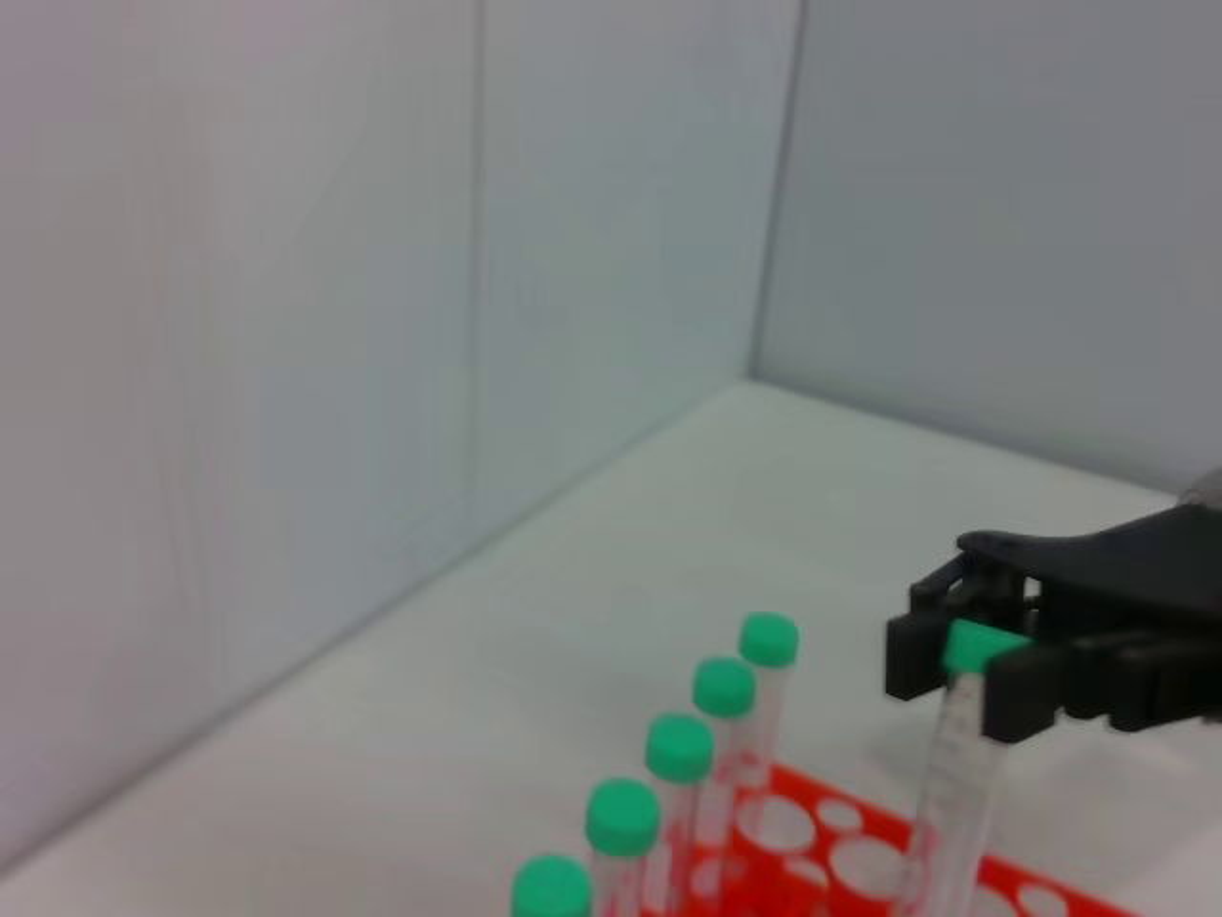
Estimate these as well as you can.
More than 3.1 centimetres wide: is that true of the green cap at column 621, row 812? no
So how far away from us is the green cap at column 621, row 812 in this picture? approximately 32.0 centimetres
